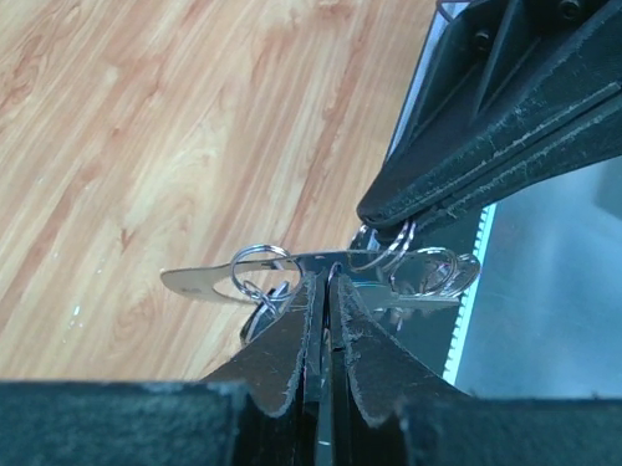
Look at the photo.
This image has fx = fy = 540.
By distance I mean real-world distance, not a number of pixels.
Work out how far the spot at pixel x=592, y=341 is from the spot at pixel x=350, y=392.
559 mm
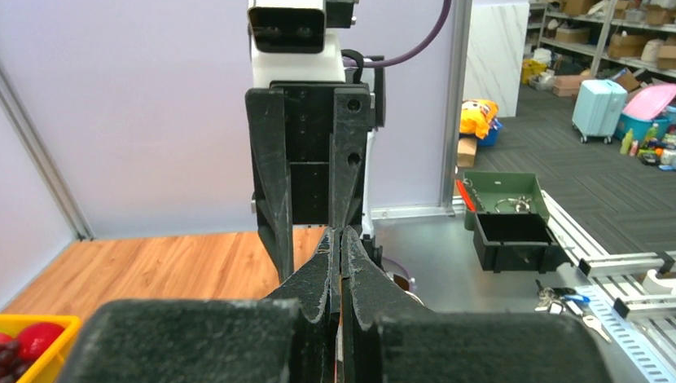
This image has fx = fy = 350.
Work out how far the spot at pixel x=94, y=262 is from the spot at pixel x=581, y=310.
1065 mm
